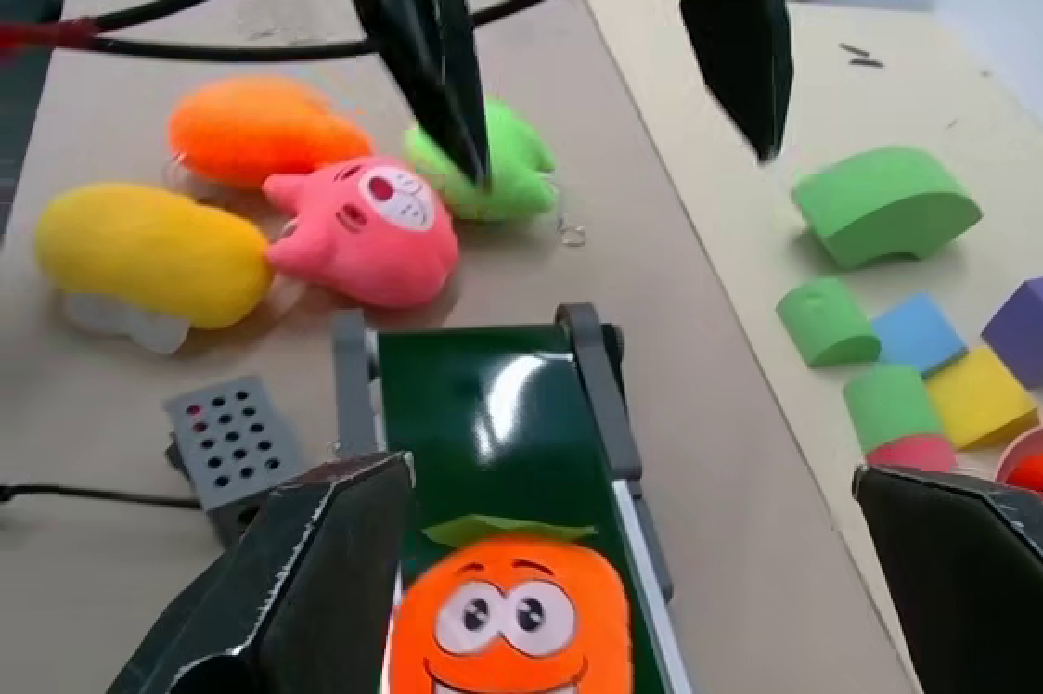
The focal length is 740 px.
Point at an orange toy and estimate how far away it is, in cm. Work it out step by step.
Location: (242, 130)
Opposite edges: (175, 151), (329, 108)
Size in the image = √((329 − 175)² + (151 − 108)²) = 160 px
Actual size ≈ 8.6 cm
Distance = focal length × actual size ÷ size in the image = 740 × 8.6 ÷ 160 = 39.8 cm
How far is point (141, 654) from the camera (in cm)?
5.8
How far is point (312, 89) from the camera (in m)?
0.474
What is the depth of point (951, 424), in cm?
39.2
